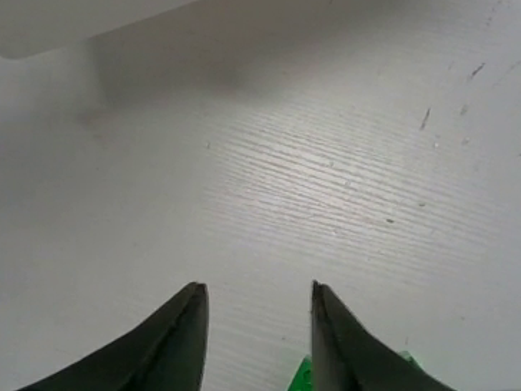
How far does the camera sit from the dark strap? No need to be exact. Not visible.
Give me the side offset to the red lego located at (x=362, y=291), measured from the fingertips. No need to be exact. Not in view.
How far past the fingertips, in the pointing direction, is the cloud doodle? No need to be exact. No cloud doodle in view.
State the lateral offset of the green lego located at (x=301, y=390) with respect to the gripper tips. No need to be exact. Right by 17 millimeters.
